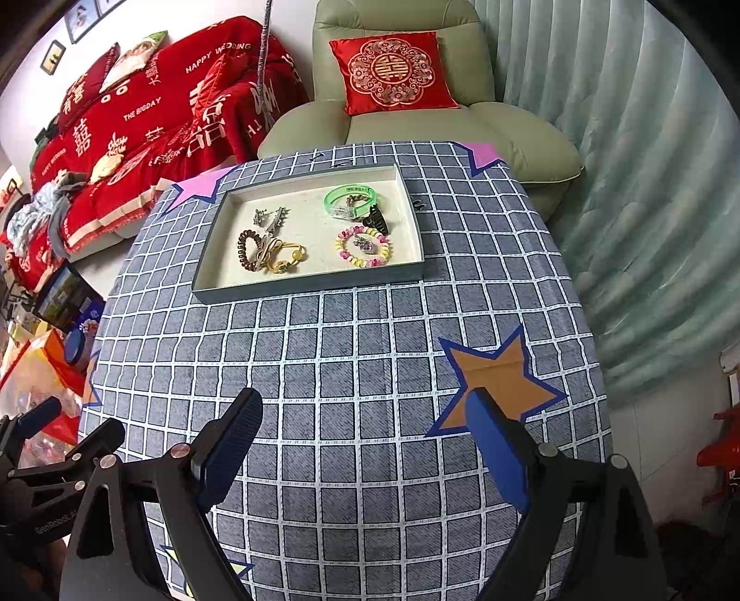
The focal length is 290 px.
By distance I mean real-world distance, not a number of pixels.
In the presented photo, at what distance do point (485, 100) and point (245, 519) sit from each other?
1425 millimetres

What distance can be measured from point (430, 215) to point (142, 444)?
19.85 inches

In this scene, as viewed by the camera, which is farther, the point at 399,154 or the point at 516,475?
the point at 399,154

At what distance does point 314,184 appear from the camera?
42.2 centimetres

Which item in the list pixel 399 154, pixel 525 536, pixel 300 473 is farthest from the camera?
pixel 399 154

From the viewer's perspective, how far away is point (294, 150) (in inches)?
25.23

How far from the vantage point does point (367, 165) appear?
40.0cm

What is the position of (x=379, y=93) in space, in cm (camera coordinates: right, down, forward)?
(5.8, -77.2, 76.3)

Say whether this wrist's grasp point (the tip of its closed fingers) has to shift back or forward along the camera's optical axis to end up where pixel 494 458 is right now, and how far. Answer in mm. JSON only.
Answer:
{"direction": "back", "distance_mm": 46}

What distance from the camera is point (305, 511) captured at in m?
0.221

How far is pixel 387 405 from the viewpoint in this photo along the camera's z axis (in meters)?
0.266

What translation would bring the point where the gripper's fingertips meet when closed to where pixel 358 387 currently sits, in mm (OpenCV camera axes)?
(-5, 35, 148)

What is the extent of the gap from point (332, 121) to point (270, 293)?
0.710 meters

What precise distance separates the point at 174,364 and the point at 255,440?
0.153 metres

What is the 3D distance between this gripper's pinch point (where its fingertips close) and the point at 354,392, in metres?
0.151

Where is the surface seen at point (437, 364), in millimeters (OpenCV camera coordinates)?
(76, 49, 281)

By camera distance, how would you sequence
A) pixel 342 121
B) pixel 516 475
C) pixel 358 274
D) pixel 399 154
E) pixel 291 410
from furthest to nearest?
pixel 342 121
pixel 399 154
pixel 358 274
pixel 291 410
pixel 516 475

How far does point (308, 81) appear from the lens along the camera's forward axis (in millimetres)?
1105

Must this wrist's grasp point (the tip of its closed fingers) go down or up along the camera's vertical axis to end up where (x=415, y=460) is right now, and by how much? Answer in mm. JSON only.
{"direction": "down", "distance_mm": 98}

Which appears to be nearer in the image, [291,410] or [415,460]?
[415,460]

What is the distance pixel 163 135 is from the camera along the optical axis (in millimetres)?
984

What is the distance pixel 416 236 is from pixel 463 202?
137 millimetres

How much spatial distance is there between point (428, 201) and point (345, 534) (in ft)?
1.431

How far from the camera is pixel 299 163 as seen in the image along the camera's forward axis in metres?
0.482

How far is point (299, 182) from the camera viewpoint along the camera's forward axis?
0.417 meters

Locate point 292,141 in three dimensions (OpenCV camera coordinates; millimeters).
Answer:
(-192, -475, 654)

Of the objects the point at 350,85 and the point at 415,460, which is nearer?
the point at 415,460
